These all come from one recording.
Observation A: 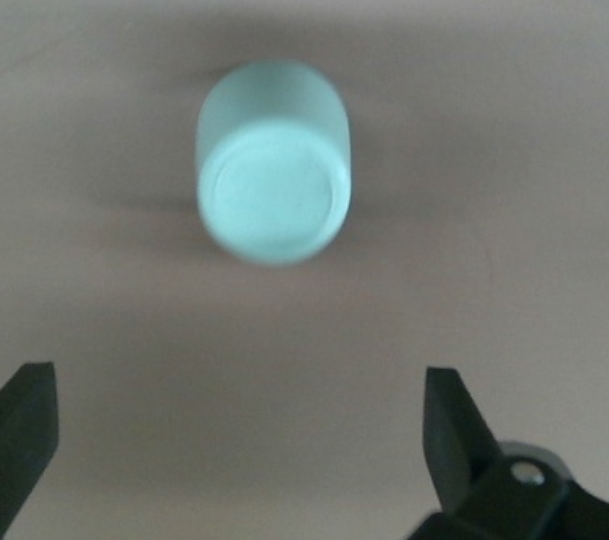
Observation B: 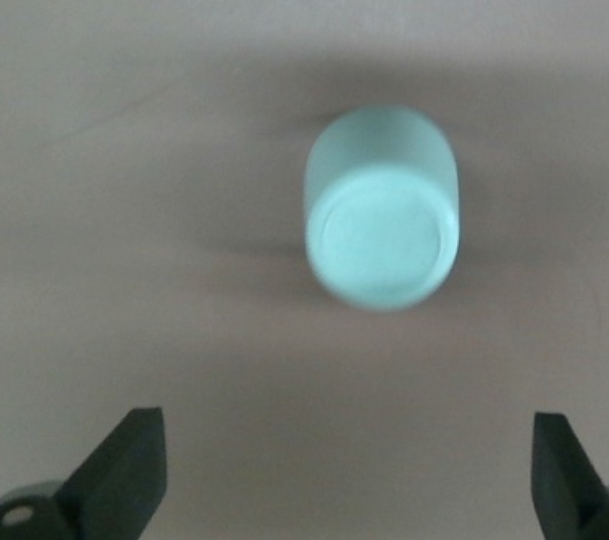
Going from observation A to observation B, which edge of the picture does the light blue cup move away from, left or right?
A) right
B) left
B) left
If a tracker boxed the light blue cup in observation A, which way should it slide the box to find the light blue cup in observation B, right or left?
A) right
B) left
A) right
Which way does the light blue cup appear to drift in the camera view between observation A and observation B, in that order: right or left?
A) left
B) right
B) right
